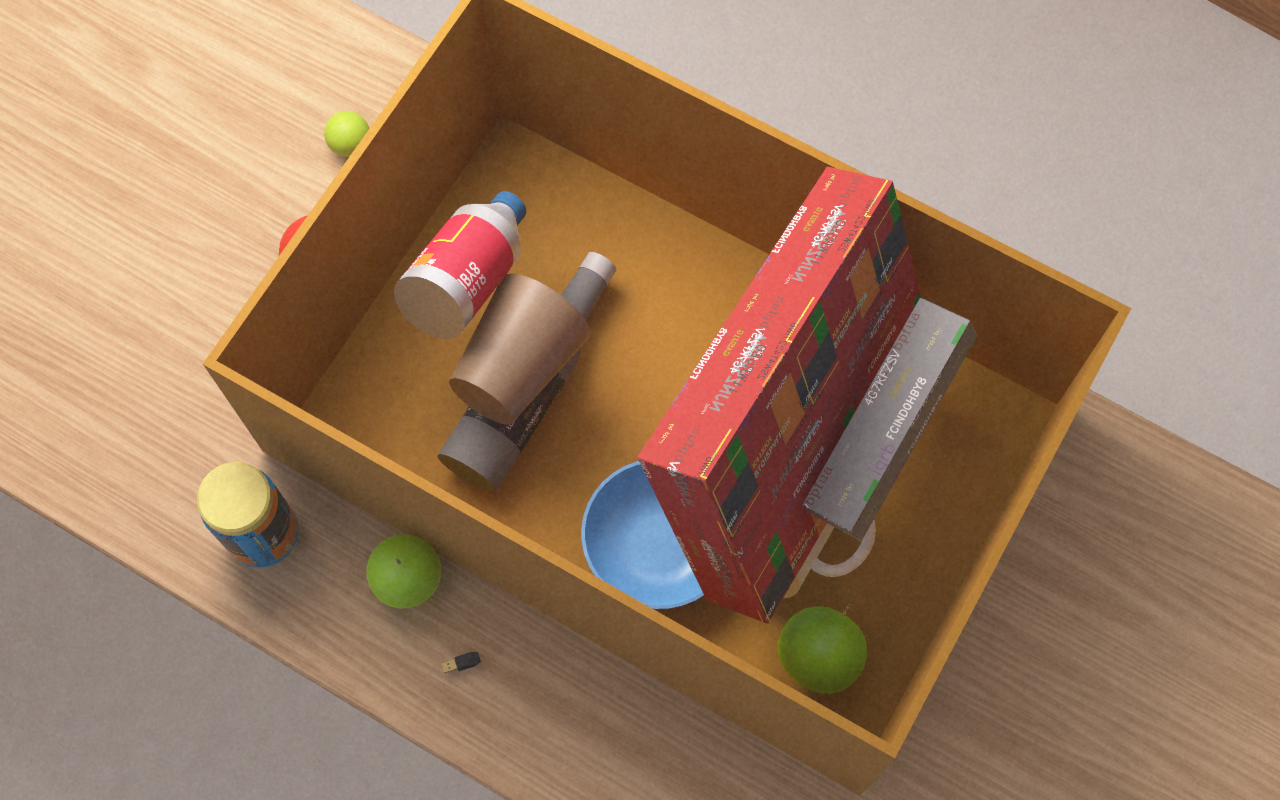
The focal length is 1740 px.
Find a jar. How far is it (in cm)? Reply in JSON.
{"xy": [247, 514], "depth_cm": 140.7}
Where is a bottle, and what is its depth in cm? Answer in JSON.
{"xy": [461, 266], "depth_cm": 139.5}
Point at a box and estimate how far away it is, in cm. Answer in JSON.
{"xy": [891, 419], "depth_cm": 133.9}
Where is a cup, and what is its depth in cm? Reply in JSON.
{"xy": [517, 348], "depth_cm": 142.1}
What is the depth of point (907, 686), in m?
1.470
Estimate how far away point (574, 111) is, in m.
1.561
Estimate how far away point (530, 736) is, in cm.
146.1
